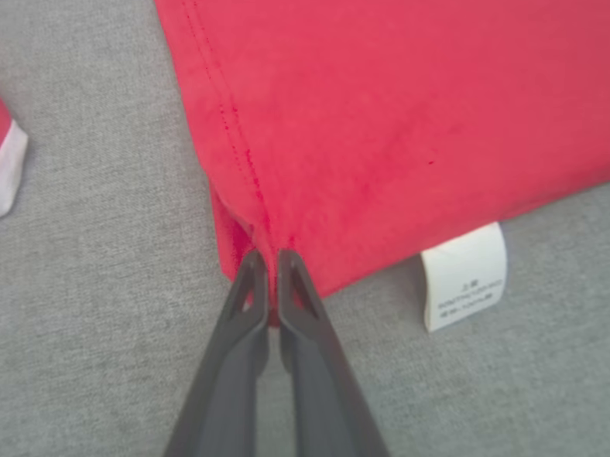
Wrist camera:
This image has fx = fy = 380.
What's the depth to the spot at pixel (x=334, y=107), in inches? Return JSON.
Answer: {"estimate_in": 5.8}
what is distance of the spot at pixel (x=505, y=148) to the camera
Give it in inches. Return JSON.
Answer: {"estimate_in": 5.6}
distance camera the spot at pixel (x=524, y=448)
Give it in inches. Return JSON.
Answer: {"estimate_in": 4.6}
